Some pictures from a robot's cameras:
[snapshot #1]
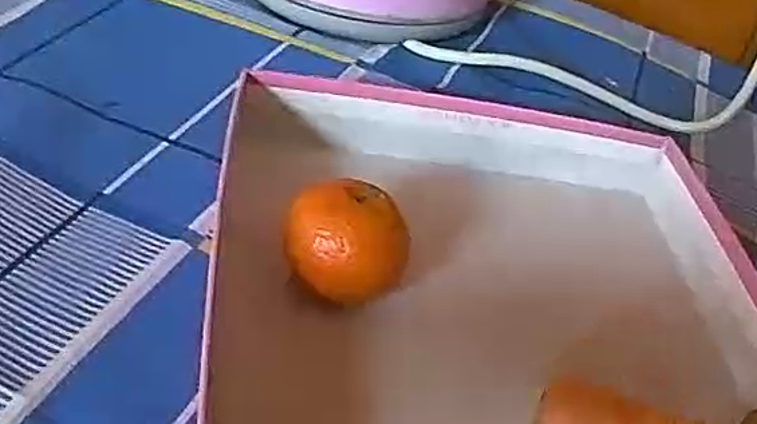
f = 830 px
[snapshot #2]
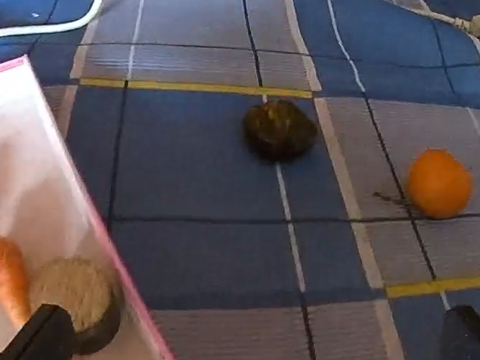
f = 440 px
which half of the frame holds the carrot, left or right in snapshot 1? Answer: right
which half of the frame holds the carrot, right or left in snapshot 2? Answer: left
